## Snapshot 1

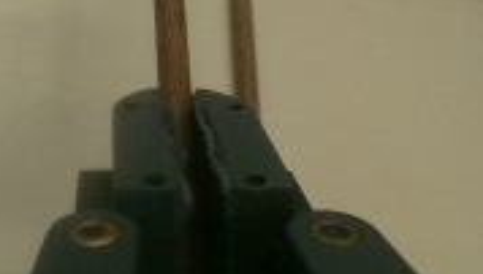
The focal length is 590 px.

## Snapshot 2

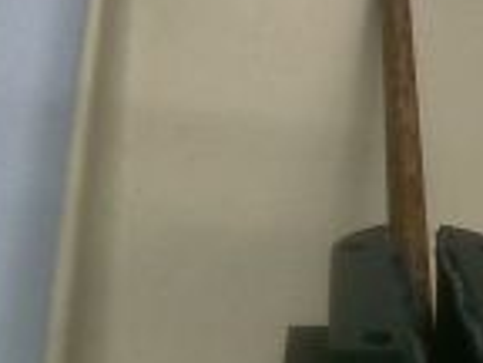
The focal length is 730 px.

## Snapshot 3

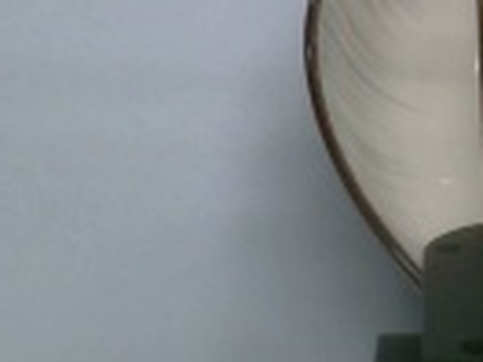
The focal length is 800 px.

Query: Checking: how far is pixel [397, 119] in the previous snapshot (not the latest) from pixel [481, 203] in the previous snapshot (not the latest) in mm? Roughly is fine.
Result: roughly 35 millimetres
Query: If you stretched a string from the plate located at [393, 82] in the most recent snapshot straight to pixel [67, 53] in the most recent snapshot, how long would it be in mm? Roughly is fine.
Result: Straight line: 76 millimetres.
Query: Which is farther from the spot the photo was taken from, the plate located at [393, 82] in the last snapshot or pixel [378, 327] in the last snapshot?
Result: My answer is the plate located at [393, 82] in the last snapshot.
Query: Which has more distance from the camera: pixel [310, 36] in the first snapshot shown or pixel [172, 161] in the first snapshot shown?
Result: Pixel [310, 36] in the first snapshot shown.
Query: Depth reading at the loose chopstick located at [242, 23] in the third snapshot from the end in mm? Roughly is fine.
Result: Depth: 214 millimetres.
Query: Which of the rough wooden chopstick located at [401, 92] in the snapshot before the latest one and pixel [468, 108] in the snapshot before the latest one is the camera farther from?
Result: Pixel [468, 108] in the snapshot before the latest one sits farther back.
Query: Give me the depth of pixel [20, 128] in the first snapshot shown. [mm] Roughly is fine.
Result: Roughly 144 millimetres from the viewpoint.
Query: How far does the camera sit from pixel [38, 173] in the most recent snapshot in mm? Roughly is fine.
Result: Approximately 179 millimetres.
